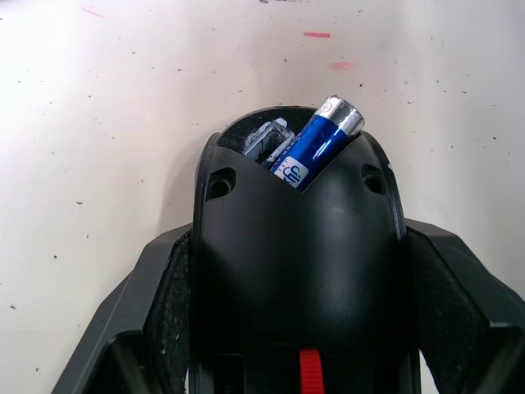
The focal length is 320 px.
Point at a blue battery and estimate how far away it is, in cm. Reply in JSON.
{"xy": [336, 123], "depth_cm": 8.8}
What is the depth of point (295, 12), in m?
0.14
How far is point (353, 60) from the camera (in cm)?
13.3
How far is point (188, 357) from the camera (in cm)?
7.4
